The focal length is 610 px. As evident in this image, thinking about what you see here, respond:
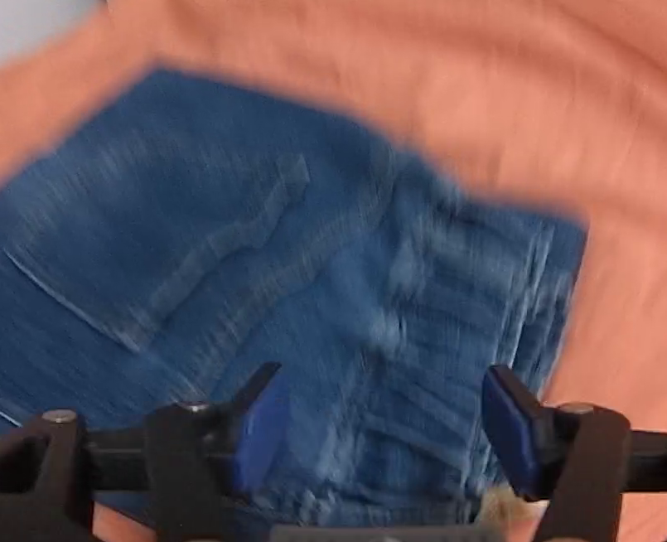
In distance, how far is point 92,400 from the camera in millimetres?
237

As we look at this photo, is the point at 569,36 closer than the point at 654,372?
No

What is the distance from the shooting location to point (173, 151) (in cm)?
34.2

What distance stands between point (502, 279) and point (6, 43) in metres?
1.326

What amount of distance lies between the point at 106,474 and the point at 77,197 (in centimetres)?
27.5

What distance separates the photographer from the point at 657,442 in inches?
3.26

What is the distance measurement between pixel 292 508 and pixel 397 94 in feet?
0.885

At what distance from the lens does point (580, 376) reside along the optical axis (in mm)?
244

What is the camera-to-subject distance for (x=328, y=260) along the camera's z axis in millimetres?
275

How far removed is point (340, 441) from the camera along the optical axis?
217mm

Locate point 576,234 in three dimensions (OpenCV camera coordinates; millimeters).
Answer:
(118, -17, 285)

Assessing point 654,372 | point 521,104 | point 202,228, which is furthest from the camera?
point 521,104

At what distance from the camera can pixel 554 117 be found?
35.3 cm

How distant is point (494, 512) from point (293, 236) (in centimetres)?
15.4

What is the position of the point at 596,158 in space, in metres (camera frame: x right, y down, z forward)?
(0.151, -0.064, 0.328)

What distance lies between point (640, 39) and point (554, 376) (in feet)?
0.951

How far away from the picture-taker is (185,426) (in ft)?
0.297

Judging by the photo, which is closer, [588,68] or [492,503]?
[492,503]

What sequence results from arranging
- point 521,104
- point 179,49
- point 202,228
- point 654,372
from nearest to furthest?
point 654,372 < point 202,228 < point 521,104 < point 179,49

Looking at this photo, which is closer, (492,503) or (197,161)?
(492,503)

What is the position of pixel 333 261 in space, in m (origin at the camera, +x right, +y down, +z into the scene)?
(0.000, -0.004, 0.273)

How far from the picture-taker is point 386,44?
1.370ft

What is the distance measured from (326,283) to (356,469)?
8.6 centimetres
